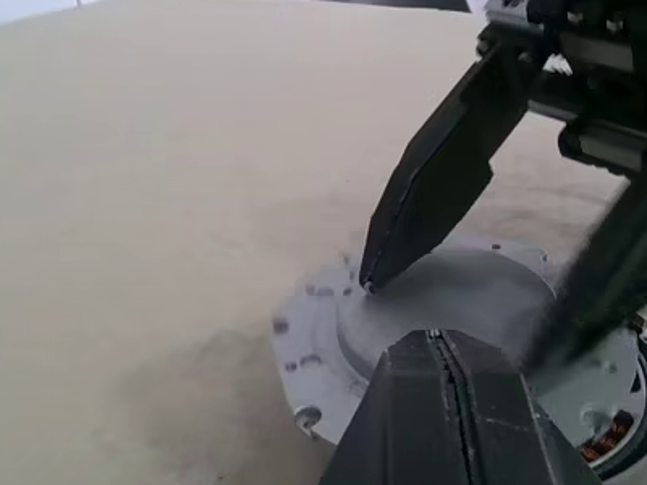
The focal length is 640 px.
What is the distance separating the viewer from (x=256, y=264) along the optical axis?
0.856ft

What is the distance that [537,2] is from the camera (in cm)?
15.5

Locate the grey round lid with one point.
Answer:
[453, 312]

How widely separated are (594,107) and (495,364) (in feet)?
0.359

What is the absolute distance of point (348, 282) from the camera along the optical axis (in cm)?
18.3

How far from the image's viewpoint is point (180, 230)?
28.9 centimetres

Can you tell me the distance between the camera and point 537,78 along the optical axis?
0.173 m

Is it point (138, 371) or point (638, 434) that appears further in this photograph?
point (138, 371)

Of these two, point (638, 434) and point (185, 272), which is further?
point (185, 272)

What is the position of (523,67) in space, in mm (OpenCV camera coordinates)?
(54, -47, 172)

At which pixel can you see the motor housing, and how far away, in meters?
[630, 432], 0.135 meters

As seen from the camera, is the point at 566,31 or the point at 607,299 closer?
the point at 607,299

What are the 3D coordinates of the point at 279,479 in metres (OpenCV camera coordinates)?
(-0.012, 0.064, 0.167)

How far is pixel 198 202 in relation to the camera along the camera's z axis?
0.312 m

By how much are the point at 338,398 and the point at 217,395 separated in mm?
69

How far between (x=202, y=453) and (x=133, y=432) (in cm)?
2.4

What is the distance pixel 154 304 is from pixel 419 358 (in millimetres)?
177

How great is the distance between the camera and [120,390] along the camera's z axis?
0.202m

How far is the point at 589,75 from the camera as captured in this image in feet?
0.532
